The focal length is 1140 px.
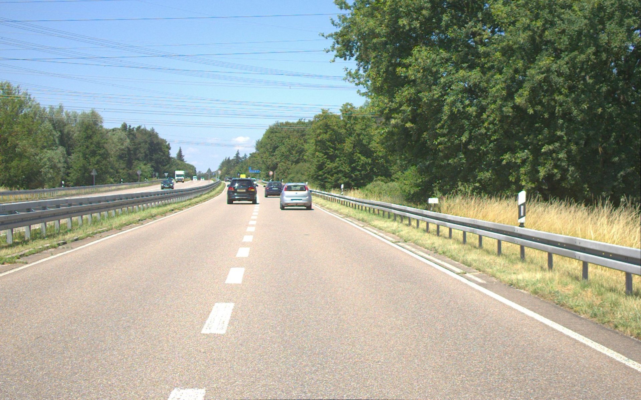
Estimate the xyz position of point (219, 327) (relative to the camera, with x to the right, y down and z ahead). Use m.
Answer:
(-1.04, 1.38, 12.08)

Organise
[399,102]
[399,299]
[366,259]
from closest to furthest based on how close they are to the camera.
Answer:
[399,299]
[366,259]
[399,102]

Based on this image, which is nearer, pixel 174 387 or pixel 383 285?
pixel 174 387

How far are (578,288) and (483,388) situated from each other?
7.58m

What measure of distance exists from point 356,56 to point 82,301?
1655 inches

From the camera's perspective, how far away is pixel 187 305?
14194 millimetres

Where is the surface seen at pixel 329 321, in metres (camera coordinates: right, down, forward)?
(0.12, 1.37, 12.56)

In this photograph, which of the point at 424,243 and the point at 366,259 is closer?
the point at 366,259

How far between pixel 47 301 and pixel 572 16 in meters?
24.9

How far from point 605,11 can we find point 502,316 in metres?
23.6

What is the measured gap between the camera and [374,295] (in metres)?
15.5

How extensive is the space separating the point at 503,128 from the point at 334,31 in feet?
47.7

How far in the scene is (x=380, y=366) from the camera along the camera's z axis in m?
9.53

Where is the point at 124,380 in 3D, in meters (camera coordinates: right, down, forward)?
(-1.49, 1.42, 8.83)

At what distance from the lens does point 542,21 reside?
1485 inches

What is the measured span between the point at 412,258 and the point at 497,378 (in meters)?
14.2

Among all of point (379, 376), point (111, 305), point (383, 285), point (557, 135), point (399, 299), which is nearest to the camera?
point (379, 376)

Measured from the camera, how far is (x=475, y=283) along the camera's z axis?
1750 cm

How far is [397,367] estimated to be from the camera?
30.7ft

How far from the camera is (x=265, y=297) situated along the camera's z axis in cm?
1526

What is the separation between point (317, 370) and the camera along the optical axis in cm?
932

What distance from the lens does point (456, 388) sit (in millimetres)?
8451

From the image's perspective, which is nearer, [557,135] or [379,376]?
[379,376]
